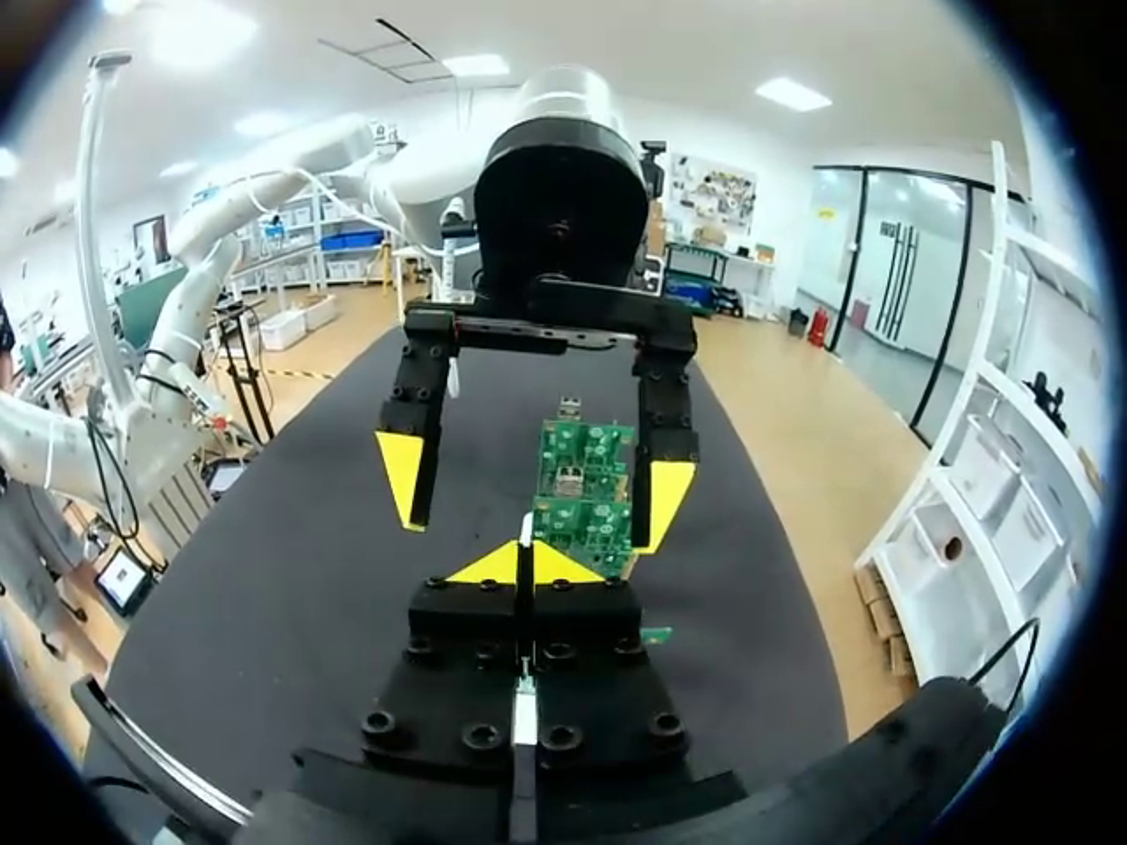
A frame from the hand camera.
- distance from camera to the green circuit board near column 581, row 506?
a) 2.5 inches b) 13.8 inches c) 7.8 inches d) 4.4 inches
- c) 7.8 inches
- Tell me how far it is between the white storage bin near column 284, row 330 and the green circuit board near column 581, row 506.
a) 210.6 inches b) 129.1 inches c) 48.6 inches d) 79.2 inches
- b) 129.1 inches
